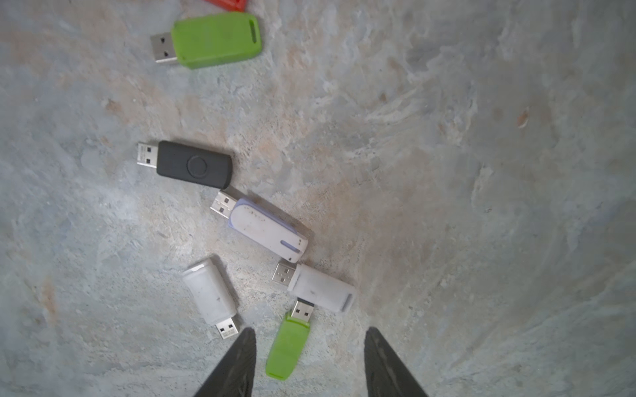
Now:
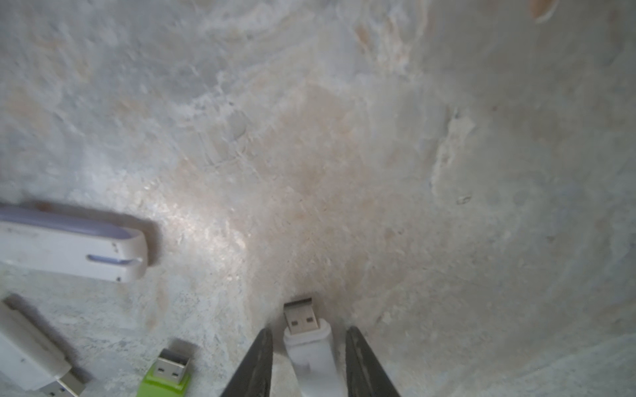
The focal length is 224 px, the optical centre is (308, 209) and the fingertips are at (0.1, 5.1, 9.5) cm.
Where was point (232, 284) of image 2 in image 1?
[353, 255]
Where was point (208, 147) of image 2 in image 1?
[357, 173]
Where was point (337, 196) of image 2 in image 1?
[421, 204]
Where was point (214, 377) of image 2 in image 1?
[327, 325]
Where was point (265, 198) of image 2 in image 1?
[382, 203]
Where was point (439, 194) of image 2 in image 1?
[475, 206]
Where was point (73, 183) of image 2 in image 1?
[279, 188]
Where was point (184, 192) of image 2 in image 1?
[339, 197]
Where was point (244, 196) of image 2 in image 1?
[371, 201]
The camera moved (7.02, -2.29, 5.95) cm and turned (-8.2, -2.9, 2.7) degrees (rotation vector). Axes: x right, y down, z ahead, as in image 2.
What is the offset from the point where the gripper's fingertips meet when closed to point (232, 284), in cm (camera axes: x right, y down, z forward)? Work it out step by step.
In image 1: (353, 255)
Lens distortion: small
Corrected for the turn = (353, 255) rotated by (8.2, 2.9, -2.7) degrees = (365, 220)
Parallax in x = 365 - 232 = 133 px
Pixels from centre = 365 - 308 = 57 px
Depth = (focal length * move right - pixels from centre * move ahead) / parallax = (224 * 7.02 - 57 * 5.95) / 133 = (1572.48 - 339.15) / 133 = 1233.33 / 133 = 9.3 cm
Right of the camera ≈ -3.2 cm
Down from the camera ≈ 2.8 cm
From the fingertips = (right, down, depth) - fingertips = (-3.2, 2.8, 9.3) - (0.1, 5.1, 9.5) = (-3.3, -2.3, -0.2) cm
Between the fingers? no
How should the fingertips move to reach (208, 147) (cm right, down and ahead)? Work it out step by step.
In image 1: (357, 173)
Lens distortion: small
Corrected for the turn = (357, 173) rotated by (8.2, 2.9, -2.7) degrees = (368, 136)
Parallax in x = 368 - 208 = 160 px
Pixels from centre = 368 - 308 = 60 px
Depth = (focal length * move right - pixels from centre * move ahead) / parallax = (224 * 7.02 - 60 * 5.95) / 160 = (1572.48 - 357) / 160 = 1215.48 / 160 = 7.6 cm
Right of the camera = (x - centre x) * depth / focal length = (208 - 308) * 7.6 / 224 = -3.4 cm
Down from the camera = (y - centre y) * depth / focal length = (147 - 209) * 7.6 / 224 = -2.1 cm
From the fingertips = (right, down, depth) - fingertips = (-3.4, -2.1, 7.6) - (0.1, 5.1, 9.5) = (-3.5, -7.2, -1.9) cm
Between the fingers? no
